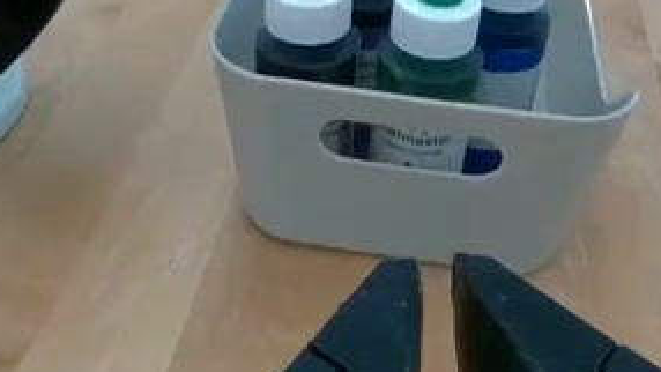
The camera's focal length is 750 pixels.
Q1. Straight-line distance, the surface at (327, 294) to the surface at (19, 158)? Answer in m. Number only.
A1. 0.139

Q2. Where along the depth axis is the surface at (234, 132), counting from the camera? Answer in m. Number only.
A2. 0.239

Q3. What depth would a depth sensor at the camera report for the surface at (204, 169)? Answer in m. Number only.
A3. 0.302

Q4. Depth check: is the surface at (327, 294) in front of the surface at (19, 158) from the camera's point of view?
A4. Yep.

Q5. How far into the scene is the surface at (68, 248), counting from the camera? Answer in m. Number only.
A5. 0.270

